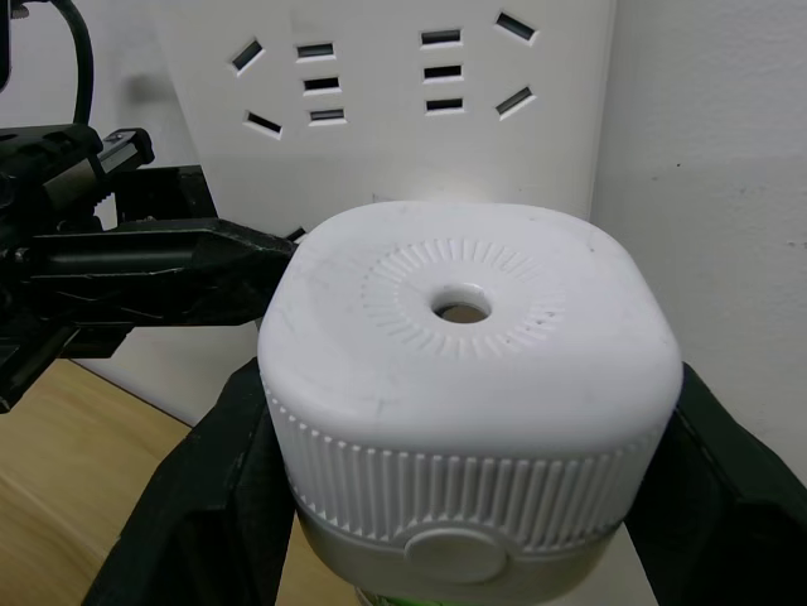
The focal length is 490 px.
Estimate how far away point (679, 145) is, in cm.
11.6
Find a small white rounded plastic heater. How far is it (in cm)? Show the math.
Location: (472, 360)
Edge pixels: (267, 398), (671, 409)
Size in pixels = √((671 − 267)² + (409 − 398)²) = 404 px
Physical size ≈ 5.0 cm
Depth = focal length × physical size ÷ size in pixels = 490 × 5.0 ÷ 404 = 6.1 cm
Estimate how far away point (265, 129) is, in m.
0.108
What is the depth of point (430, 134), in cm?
10.1
